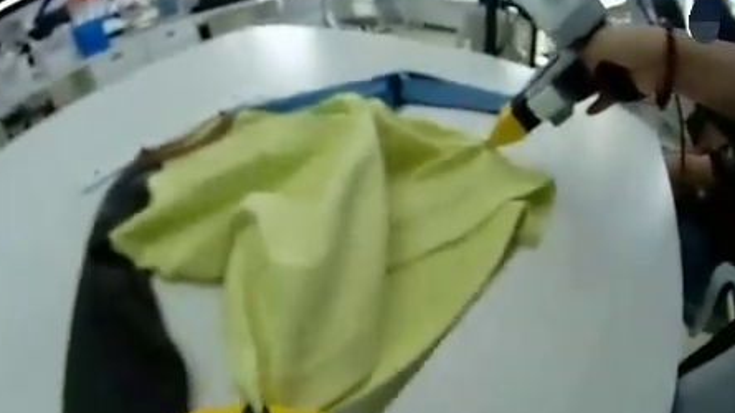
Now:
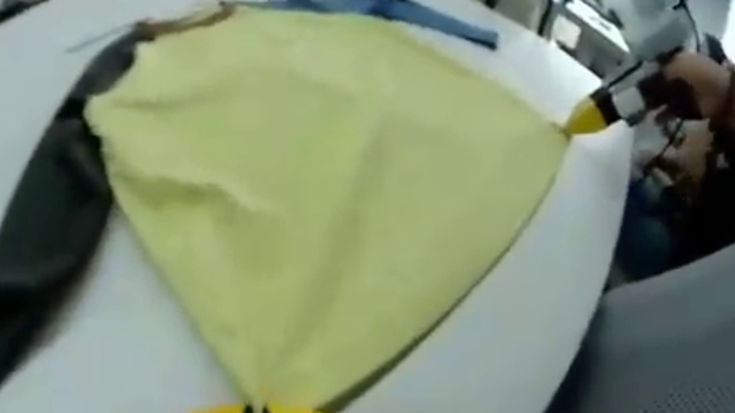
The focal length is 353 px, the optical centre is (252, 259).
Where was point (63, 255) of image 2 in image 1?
out of view
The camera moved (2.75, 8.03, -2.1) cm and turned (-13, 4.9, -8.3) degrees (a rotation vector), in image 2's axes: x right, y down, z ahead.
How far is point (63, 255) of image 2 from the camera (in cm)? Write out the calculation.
Match in image 1: out of view, so can't triangulate
Estimated depth ≈ 17.5 cm
